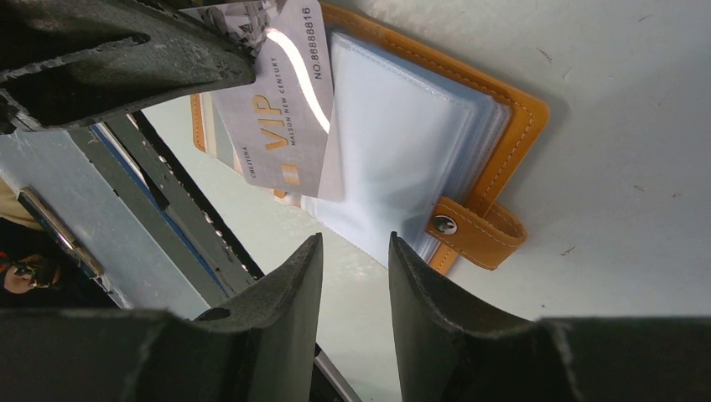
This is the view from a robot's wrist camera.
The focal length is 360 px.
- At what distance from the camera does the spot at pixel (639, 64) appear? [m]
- About 0.092 metres.
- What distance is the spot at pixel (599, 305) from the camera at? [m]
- About 0.136 metres.
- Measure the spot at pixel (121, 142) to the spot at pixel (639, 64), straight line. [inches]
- About 12.6 inches.
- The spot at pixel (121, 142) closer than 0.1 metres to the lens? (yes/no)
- No.
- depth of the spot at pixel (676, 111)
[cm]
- About 9.3 centimetres.
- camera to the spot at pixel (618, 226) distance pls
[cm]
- About 11.6 centimetres.
